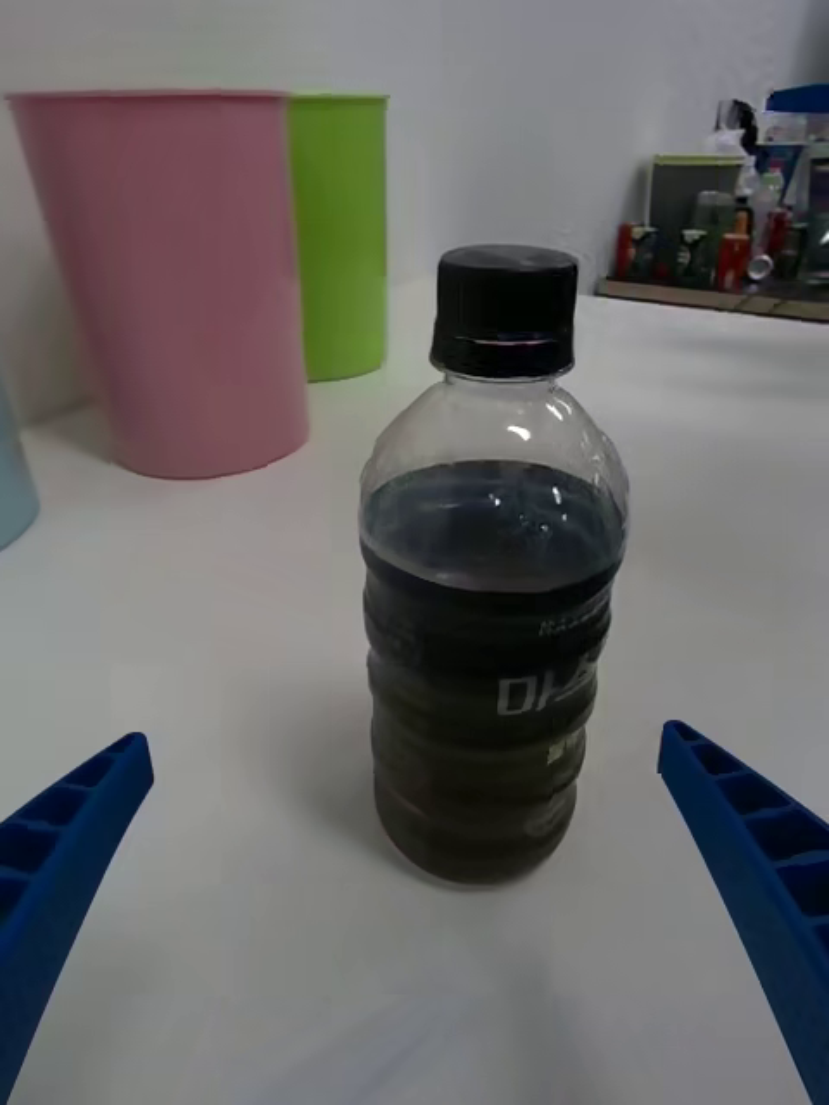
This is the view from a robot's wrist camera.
Give the depth of the bottle at pixel (493, 539) relative to the camera. Measure in cm. Return JSON.
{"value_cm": 14.9}
Does the bottle at pixel (493, 539) stretch wider than 5 cm? Return JSON.
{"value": true}
